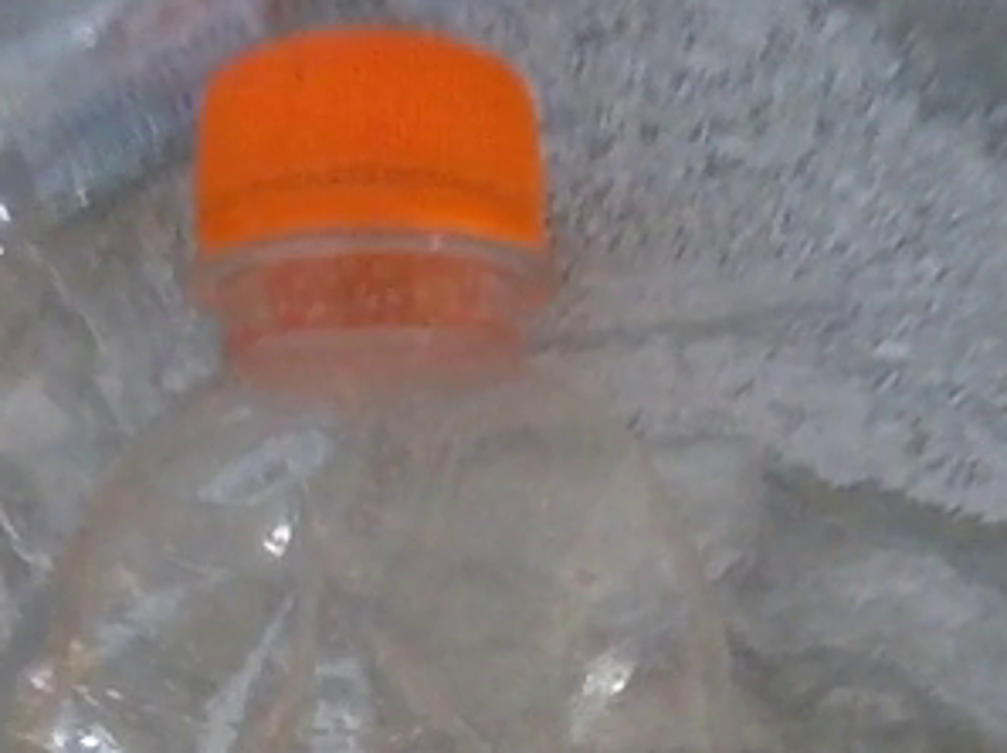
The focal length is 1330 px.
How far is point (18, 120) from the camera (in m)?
0.151
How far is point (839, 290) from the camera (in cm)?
13.5
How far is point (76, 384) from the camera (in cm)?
14.7
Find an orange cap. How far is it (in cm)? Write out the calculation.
Pixel: (333, 130)
Endpoints: (200, 141), (536, 138)
Span in pixels = sqrt((536 - 200)^2 + (141 - 138)^2) = 336 px
Real span: about 2.8 cm
Depth = focal length * real span / span in pixels = 1330 * 2.8 / 336 = 11.1 cm
